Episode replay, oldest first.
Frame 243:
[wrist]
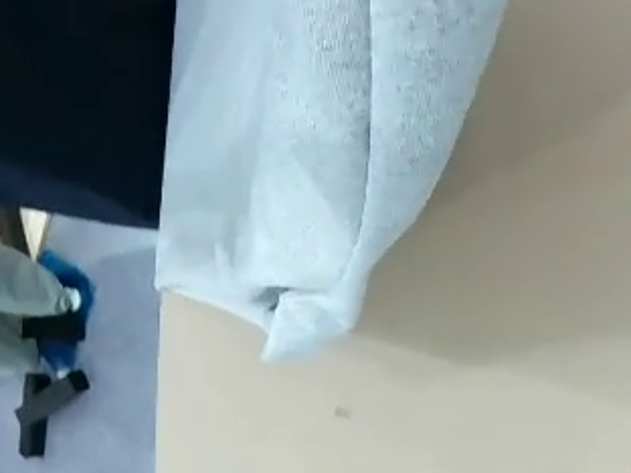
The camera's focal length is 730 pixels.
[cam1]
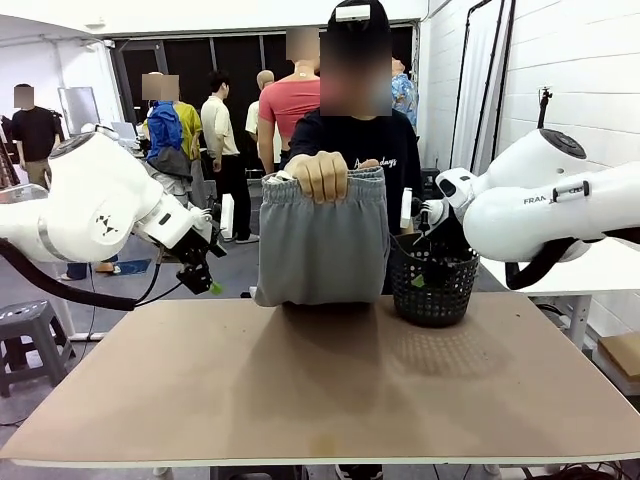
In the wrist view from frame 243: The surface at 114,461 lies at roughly 196.8 centimeters from the camera.
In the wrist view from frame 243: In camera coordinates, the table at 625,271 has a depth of 36.9 centimeters.
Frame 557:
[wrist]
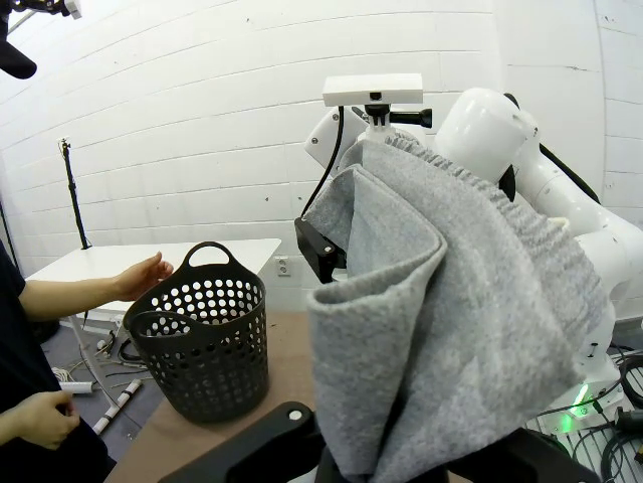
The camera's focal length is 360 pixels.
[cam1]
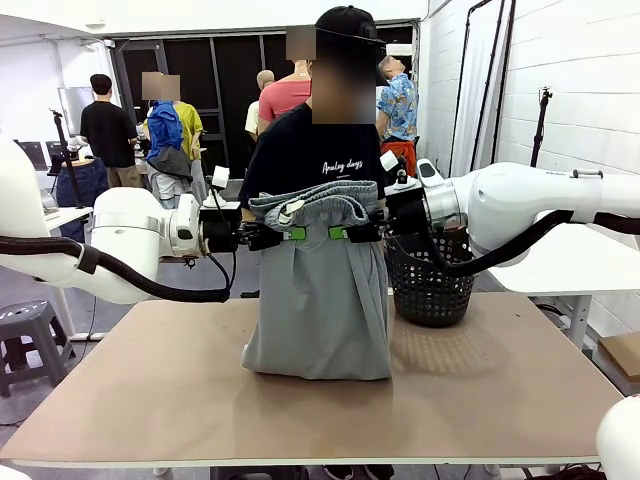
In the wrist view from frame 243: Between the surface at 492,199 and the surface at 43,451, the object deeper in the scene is the surface at 43,451.
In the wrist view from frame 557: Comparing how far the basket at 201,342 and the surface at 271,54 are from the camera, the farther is the surface at 271,54.
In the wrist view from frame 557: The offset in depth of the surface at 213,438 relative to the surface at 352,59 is -112.5 centimeters.
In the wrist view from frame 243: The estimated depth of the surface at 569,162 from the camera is 39.4 centimeters.
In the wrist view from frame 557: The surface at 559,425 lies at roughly 57.1 centimeters from the camera.
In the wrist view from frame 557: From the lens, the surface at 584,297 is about 7.4 centimeters away.
